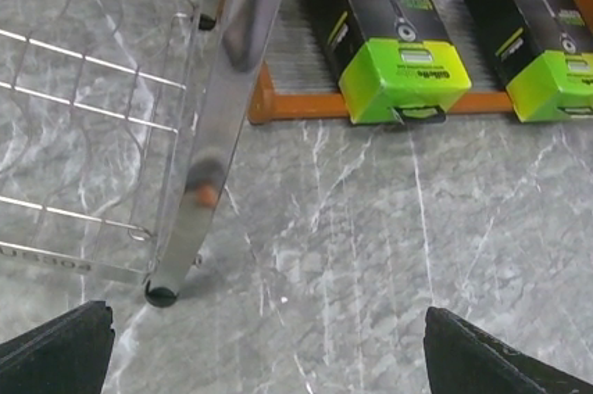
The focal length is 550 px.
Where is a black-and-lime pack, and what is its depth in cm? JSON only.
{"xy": [393, 58], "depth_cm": 45.4}
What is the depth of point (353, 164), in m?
0.498
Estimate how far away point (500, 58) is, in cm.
58.8
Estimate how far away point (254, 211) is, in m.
0.443
